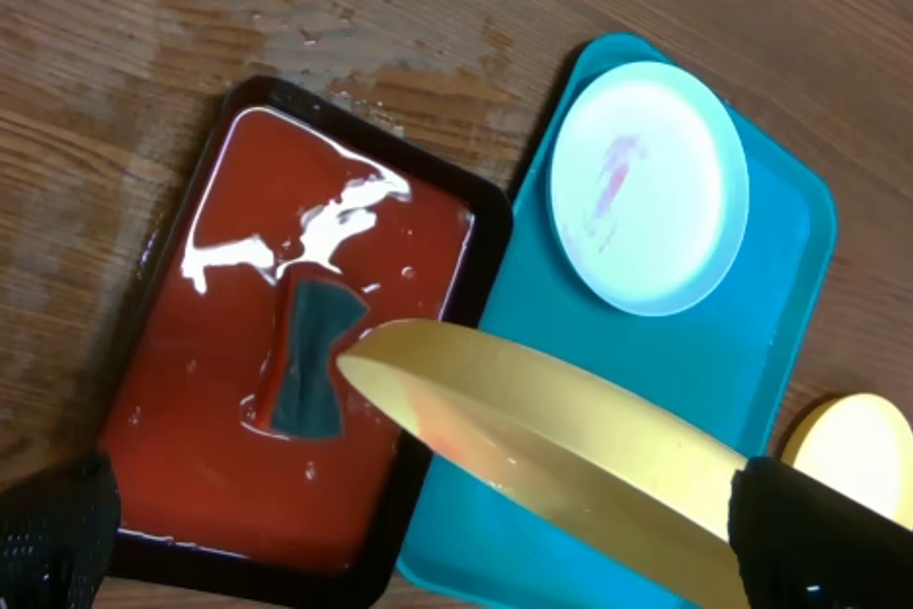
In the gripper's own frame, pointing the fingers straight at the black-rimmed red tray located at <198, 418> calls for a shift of 0.13 m to the left and 0.17 m down.
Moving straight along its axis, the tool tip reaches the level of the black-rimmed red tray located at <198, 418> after 0.21 m.
